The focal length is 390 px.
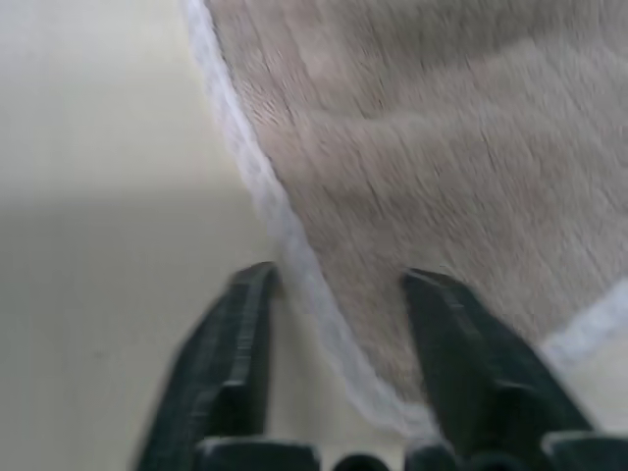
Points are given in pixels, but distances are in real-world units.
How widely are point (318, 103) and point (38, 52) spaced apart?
0.089 m

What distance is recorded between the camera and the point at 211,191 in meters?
0.108

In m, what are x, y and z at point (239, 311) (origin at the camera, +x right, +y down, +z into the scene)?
(-0.013, 0.015, 0.073)

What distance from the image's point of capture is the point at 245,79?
0.115 meters

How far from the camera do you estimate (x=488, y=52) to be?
0.364 feet

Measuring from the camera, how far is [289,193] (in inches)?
4.13

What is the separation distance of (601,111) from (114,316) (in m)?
0.146

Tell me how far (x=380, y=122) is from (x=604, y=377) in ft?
0.286

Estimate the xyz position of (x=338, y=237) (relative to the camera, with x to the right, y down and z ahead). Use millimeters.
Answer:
(7, 1, 101)

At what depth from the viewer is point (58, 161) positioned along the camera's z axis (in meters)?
0.111

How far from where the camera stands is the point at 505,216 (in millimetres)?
102

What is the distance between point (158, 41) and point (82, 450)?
0.115 m

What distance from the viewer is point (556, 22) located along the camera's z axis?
4.43 inches

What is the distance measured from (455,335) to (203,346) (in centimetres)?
4.6

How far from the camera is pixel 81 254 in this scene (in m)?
0.105

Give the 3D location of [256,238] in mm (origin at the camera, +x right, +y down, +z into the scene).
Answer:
(-14, 1, 103)

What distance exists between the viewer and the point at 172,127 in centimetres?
11.3

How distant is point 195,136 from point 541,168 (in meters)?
0.096
